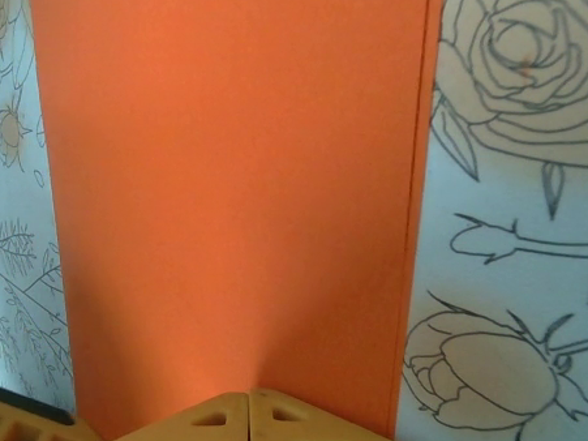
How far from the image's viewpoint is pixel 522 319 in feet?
0.200

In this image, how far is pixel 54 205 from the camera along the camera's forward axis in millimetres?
133

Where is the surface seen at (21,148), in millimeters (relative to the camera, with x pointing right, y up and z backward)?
(-78, 21, -140)

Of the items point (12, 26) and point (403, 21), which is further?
point (12, 26)

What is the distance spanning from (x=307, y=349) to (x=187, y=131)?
44 millimetres

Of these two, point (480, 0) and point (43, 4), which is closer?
point (480, 0)

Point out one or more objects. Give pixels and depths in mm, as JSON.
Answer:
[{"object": "paper", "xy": [235, 140], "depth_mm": 85}]

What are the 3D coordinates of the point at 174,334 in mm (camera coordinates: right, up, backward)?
(-25, -24, -107)

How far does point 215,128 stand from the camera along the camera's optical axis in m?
0.087

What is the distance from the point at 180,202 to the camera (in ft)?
0.319

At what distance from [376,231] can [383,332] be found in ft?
0.047

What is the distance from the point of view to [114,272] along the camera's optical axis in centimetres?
11.8

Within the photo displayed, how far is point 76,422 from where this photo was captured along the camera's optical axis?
0.458ft

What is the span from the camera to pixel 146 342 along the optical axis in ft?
0.376

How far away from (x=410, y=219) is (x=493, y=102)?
0.057 ft

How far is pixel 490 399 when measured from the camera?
65 millimetres

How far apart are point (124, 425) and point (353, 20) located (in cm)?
11.4

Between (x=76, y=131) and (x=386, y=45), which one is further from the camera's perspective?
(x=76, y=131)
